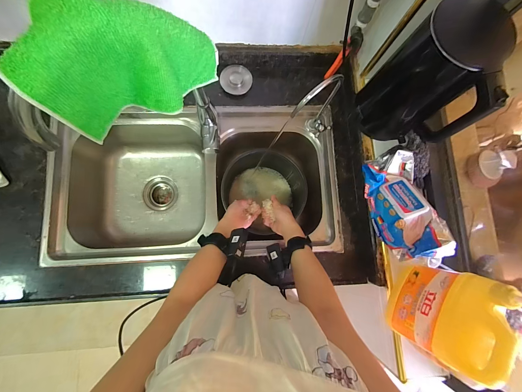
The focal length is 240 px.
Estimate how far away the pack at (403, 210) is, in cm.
54.1
